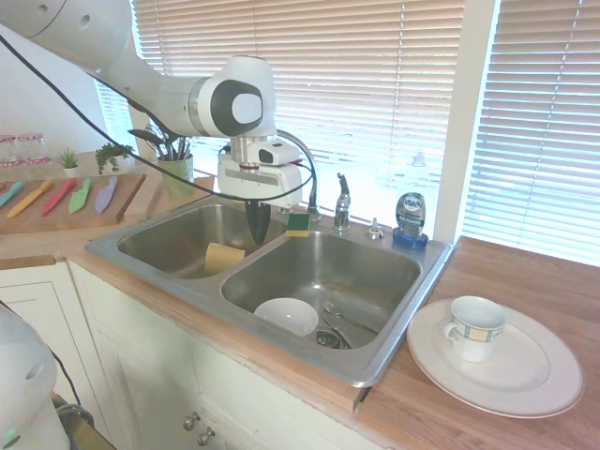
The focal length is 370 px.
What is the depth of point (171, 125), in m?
0.607
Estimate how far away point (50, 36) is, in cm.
36.2
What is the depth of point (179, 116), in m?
0.583
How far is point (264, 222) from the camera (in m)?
0.735
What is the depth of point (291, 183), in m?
0.645
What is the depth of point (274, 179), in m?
0.663
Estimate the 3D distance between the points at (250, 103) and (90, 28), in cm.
24.8
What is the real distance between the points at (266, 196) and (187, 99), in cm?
21.4
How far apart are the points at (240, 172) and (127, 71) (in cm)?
25.9
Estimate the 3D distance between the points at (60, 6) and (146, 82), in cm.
21.4
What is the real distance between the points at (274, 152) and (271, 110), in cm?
7.7
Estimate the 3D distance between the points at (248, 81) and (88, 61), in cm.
24.7
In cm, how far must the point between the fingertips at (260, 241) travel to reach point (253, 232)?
2.4
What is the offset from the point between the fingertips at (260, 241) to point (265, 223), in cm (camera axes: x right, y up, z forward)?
1.4, 3.7, -2.3
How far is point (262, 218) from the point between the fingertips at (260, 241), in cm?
6.0
